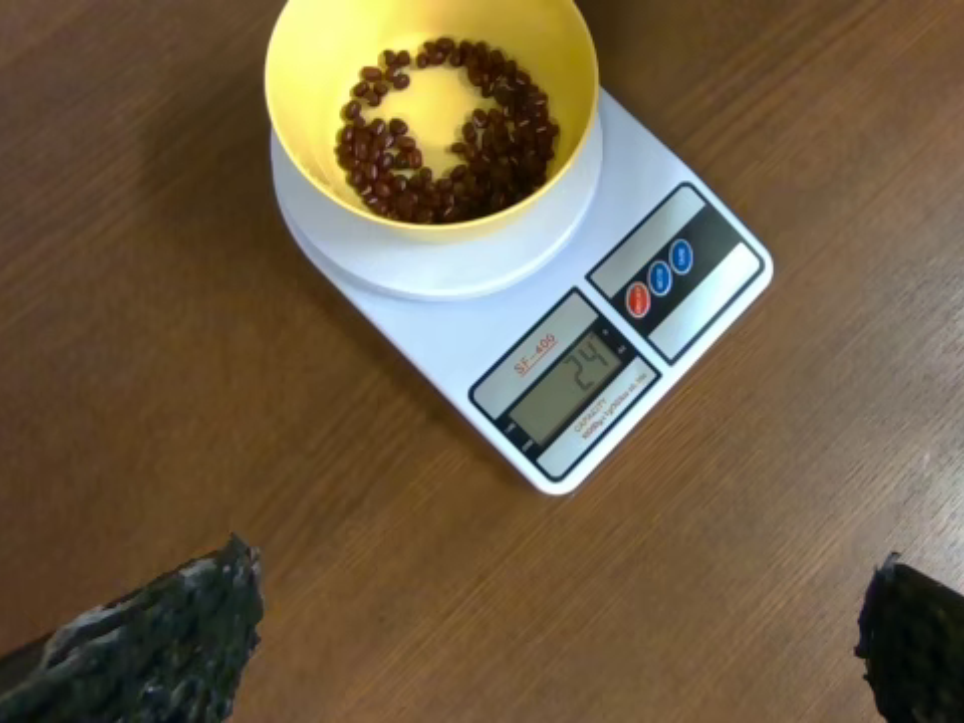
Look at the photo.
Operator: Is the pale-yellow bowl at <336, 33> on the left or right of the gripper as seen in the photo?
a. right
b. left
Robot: b
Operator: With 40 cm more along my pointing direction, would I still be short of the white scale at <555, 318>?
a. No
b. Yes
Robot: a
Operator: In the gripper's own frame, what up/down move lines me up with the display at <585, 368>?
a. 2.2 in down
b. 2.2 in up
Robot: a
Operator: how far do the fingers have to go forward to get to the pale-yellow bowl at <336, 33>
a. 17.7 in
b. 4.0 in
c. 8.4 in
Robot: c
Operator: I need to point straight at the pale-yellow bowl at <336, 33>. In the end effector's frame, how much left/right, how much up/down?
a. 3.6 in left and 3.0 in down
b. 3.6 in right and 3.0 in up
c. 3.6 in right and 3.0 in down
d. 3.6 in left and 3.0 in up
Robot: d
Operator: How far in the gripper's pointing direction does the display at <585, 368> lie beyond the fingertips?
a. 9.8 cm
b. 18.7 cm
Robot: b
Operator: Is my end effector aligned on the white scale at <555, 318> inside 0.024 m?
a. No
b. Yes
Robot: a
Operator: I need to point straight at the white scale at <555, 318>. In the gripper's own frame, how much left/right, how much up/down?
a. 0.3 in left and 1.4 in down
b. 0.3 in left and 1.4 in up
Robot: a
